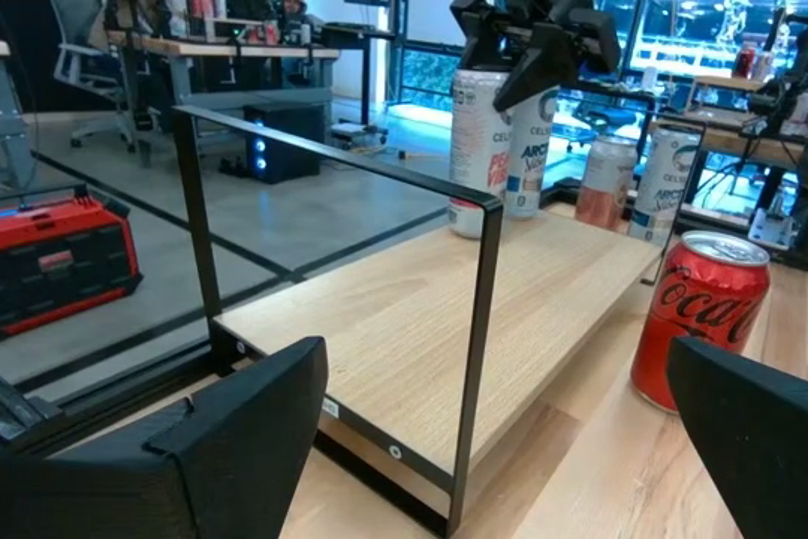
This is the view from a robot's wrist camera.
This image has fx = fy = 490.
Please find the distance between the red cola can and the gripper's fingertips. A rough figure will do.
Roughly 262 mm

